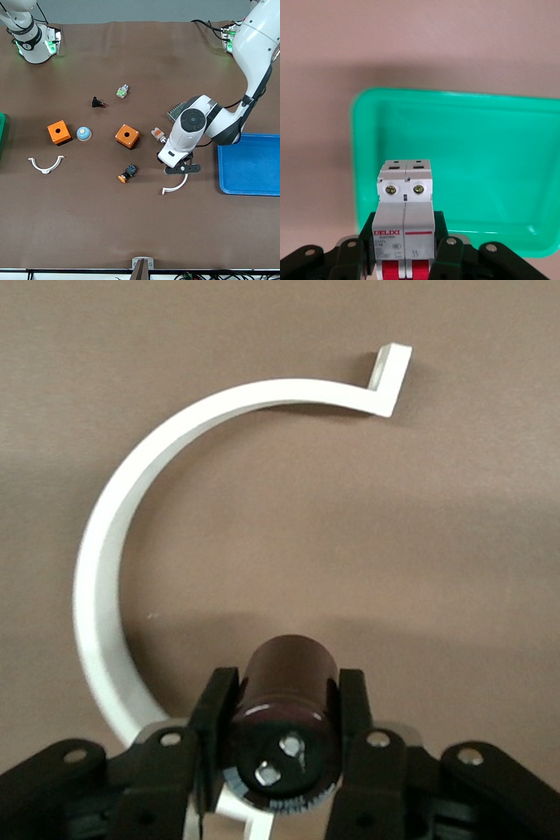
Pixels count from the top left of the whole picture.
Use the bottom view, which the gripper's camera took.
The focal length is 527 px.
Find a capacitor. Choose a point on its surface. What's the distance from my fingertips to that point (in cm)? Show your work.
Where the fingertips would meet: pixel (287, 719), depth ≈ 16.4 cm
Capacitor: pixel (285, 710), depth ≈ 11.9 cm
Forward = object depth - fingertip depth = 11.9 - 16.4 = -4.5 cm
Right of the fingertips ≈ 0.2 cm
Down from the fingertips ≈ -1.9 cm
Distance = √(forward² + right² + down²) = √((-4.5)² + 0.2² + (-1.9)²) = 4.9 cm
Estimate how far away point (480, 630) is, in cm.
21.1
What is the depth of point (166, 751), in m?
0.112
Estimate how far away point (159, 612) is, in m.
0.201
